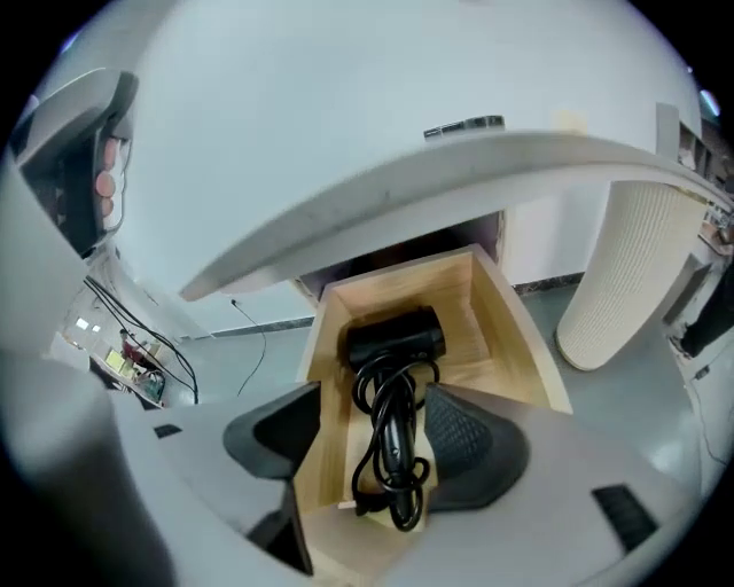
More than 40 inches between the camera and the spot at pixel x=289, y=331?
Yes
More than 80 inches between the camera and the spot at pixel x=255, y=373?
No
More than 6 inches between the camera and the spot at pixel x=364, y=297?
Yes
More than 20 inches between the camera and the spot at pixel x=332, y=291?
No
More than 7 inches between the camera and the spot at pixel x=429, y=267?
Yes
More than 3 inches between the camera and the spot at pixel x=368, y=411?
Yes
